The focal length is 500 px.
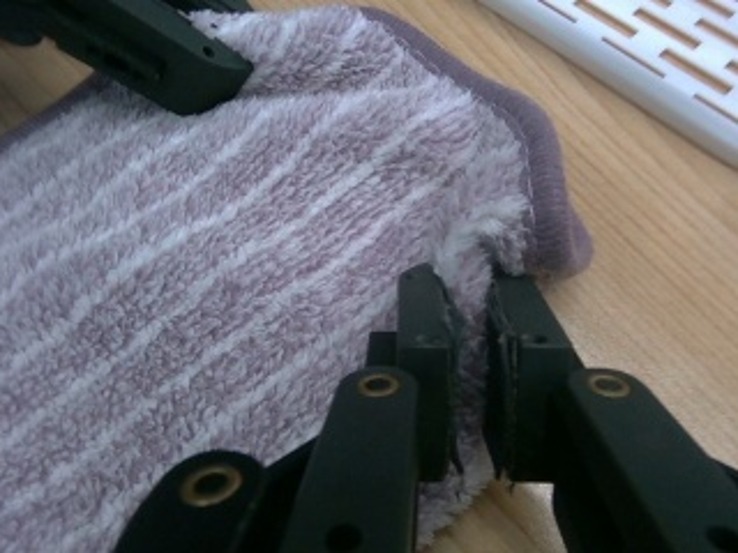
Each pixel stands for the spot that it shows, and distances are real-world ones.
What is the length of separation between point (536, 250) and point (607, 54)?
0.278ft

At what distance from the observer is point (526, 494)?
0.311 ft

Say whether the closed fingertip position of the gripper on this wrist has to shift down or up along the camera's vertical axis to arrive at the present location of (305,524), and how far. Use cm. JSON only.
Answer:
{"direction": "down", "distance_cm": 1.7}

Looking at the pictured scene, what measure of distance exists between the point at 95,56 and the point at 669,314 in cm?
14.9

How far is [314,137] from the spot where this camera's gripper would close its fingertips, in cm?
5.1

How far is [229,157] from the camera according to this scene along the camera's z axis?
118 mm

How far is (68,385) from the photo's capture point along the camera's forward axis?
9.7 cm

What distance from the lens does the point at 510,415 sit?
0.236ft

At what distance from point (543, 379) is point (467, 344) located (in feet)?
0.065

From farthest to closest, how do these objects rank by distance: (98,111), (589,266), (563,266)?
(98,111) > (589,266) > (563,266)

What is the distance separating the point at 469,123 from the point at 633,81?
0.060 m

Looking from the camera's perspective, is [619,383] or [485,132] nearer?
[619,383]

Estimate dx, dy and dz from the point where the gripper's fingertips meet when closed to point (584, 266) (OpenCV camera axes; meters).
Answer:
(0.032, -0.009, 0.005)

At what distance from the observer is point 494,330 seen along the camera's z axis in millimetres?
80

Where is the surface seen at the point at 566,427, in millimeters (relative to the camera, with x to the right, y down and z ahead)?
(27, 20, 66)

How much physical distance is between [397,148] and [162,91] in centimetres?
6.3

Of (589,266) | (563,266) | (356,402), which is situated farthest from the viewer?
(589,266)

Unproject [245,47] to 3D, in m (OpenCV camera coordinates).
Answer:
(-0.029, -0.056, 0.124)

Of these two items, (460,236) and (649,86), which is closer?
(460,236)

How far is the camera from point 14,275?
111 mm

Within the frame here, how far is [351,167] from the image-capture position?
114mm

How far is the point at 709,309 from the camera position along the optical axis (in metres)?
0.109

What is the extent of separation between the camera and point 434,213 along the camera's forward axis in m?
0.106

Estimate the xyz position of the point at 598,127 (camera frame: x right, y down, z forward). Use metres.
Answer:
(0.064, -0.041, 0.133)

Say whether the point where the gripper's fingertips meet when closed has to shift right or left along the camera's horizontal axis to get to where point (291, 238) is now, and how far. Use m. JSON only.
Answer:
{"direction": "left", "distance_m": 0.035}

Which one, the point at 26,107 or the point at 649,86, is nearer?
the point at 649,86

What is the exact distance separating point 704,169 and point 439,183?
0.246 ft
